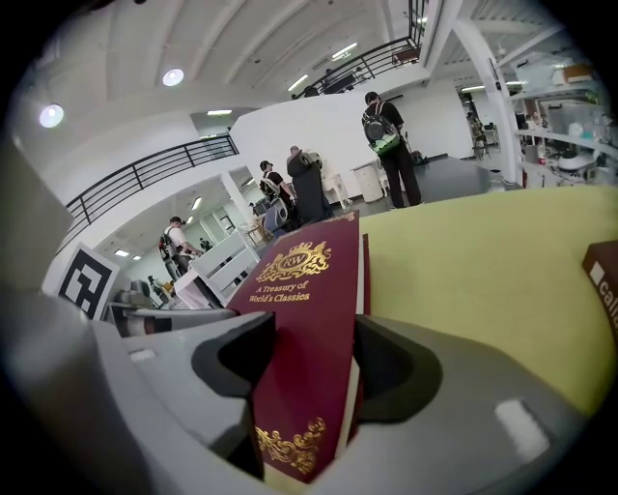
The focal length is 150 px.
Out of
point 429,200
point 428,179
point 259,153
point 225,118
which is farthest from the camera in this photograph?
point 225,118

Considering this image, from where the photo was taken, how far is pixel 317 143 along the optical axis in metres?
2.902

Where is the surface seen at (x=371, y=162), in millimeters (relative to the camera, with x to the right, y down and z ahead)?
(1047, -1426, 2310)

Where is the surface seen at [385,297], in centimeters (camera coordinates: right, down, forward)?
(9.8, 7.3, 17.7)

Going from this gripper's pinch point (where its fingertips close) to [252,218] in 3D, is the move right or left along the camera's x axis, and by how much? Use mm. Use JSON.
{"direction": "left", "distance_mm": 1815}

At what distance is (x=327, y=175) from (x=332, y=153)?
0.529 meters

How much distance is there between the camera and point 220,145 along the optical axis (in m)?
3.699

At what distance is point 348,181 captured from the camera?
315.7 centimetres

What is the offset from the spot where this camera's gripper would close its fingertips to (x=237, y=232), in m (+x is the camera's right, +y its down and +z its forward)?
(-0.463, -0.118, 0.740)

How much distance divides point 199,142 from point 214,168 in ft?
3.560

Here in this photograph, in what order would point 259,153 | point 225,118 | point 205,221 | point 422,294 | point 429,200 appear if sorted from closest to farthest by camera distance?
point 422,294
point 429,200
point 259,153
point 225,118
point 205,221

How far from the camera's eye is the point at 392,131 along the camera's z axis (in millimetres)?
1216

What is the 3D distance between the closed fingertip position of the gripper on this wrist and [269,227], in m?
1.618

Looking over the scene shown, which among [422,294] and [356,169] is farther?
[356,169]

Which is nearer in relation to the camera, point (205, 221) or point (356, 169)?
point (356, 169)

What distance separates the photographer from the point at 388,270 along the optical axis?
0.698 ft

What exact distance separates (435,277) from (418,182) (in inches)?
133.22

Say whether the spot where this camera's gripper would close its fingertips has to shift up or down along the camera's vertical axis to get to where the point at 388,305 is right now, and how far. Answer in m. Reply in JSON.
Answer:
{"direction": "down", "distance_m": 0.026}

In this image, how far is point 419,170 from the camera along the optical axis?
10.565 feet

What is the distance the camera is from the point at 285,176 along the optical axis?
379.2 centimetres

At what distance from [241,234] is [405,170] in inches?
75.58

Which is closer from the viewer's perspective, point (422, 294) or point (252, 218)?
point (422, 294)

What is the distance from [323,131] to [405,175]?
212.0 centimetres

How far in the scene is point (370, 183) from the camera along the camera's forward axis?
8.137 ft

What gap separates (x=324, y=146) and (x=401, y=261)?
344.0cm

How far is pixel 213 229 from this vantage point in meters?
7.041

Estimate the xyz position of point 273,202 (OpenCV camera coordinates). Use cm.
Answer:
(-71.7, -74.7, 259.6)
